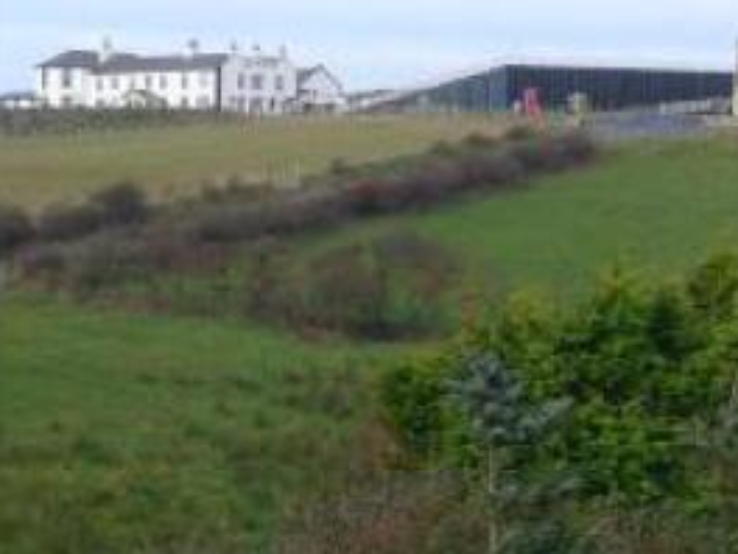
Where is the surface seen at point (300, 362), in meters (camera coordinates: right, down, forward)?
(-0.85, 1.06, 28.03)

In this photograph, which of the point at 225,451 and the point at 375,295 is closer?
the point at 225,451

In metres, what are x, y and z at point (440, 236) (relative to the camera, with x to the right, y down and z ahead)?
(1.02, -0.58, 31.99)

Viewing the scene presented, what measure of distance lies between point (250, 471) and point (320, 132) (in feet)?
52.3

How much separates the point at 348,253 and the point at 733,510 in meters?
23.1

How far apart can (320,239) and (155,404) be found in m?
6.49

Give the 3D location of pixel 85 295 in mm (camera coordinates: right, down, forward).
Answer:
(-3883, 245, 30973)

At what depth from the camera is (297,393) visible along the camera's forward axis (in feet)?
87.7

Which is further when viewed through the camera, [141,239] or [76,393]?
[141,239]

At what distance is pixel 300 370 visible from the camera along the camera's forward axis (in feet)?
90.4

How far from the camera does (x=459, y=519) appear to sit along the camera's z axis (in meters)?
9.99

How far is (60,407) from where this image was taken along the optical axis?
26481 millimetres

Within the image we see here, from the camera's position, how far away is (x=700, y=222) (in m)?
31.4

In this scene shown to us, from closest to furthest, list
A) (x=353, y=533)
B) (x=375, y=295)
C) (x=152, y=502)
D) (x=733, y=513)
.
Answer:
(x=733, y=513), (x=353, y=533), (x=152, y=502), (x=375, y=295)

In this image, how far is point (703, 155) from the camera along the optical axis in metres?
36.0

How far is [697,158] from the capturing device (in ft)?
118

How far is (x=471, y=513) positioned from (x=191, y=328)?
65.8ft

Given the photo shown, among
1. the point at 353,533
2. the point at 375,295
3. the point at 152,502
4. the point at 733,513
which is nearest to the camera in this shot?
the point at 733,513

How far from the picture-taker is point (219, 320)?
99.5ft

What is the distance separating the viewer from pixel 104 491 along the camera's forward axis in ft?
78.4

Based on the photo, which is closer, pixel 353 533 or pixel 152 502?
pixel 353 533

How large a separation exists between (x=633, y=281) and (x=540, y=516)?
779 centimetres

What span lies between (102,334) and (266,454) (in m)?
5.31
